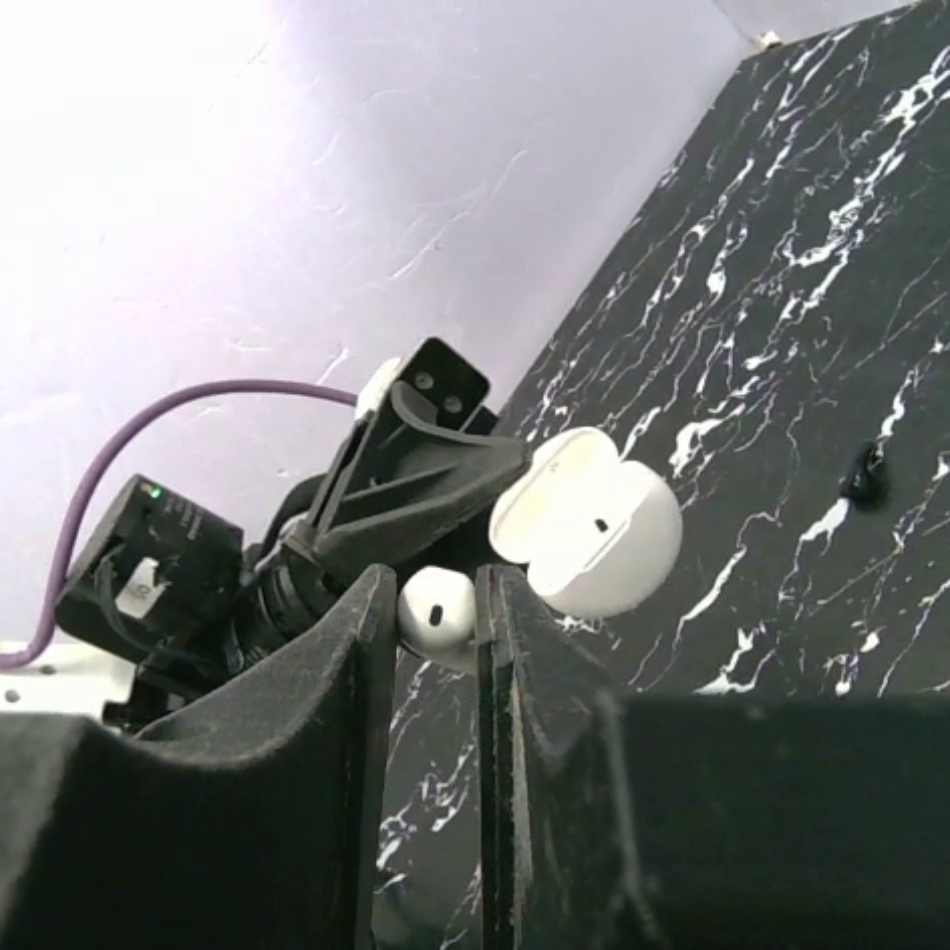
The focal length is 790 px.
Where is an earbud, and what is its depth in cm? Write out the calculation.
Pixel: (437, 598)
Opposite edges: (436, 568), (436, 663)
Span in pixels = 663 - 568 = 95 px
True span ≈ 1.6 cm
Depth = focal length * true span / span in pixels = 790 * 1.6 / 95 = 13.3 cm
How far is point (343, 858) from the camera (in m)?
0.068
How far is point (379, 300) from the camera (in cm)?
68.3
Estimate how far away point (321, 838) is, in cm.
5.9
